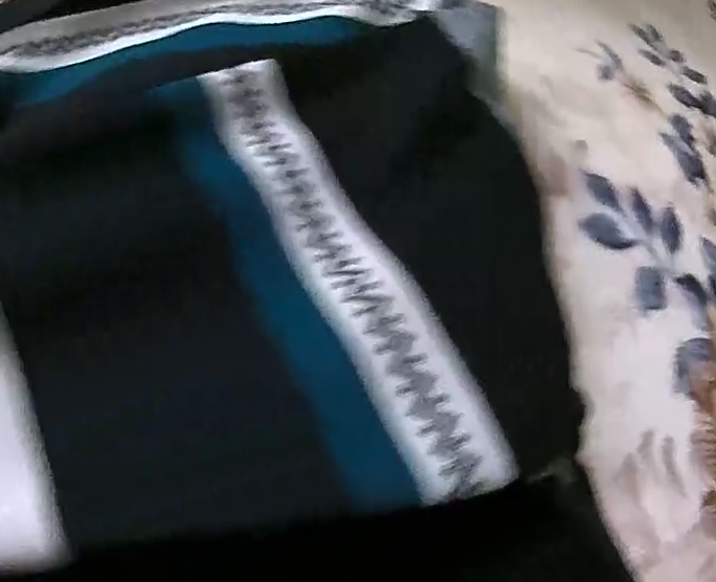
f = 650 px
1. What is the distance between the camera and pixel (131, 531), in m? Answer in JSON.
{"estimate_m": 0.155}
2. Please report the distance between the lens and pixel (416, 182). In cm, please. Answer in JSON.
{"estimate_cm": 23.3}
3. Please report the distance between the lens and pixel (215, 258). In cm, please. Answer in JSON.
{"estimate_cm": 20.3}
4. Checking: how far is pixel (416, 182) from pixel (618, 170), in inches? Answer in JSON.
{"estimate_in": 5.7}
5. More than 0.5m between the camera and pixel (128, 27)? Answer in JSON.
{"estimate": false}
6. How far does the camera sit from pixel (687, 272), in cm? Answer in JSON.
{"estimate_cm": 30.2}
